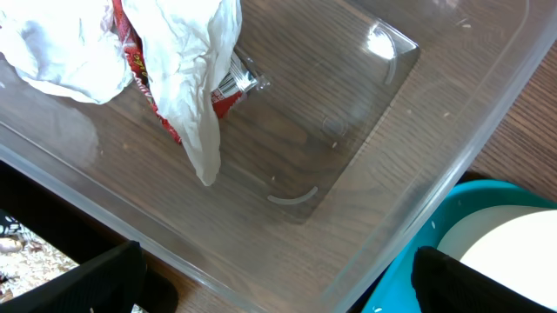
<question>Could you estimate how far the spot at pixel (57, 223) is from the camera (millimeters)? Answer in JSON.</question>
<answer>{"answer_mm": 225}</answer>
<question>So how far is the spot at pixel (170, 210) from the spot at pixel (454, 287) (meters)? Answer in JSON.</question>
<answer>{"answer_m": 0.203}</answer>
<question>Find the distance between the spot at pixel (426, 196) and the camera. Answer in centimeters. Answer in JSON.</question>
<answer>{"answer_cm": 21.2}</answer>
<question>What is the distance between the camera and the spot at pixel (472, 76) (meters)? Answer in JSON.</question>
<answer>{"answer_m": 0.196}</answer>
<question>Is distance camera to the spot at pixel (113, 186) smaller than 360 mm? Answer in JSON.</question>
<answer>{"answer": true}</answer>
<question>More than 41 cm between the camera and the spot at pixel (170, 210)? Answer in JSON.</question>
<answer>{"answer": false}</answer>
